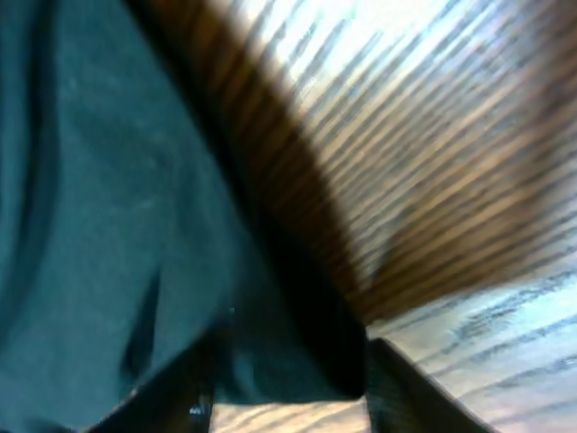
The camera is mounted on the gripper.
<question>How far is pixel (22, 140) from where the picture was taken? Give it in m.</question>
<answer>Estimated at 0.105 m.</answer>
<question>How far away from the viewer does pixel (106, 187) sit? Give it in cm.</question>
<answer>10.3 cm or so.</answer>
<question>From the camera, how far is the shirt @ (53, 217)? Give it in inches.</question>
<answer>4.7 in or so.</answer>
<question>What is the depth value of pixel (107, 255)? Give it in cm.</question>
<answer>Depth: 11.8 cm.</answer>
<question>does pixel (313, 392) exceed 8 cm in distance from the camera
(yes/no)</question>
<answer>yes</answer>
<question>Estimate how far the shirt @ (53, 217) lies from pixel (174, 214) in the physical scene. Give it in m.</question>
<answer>I'd say 0.048 m.</answer>
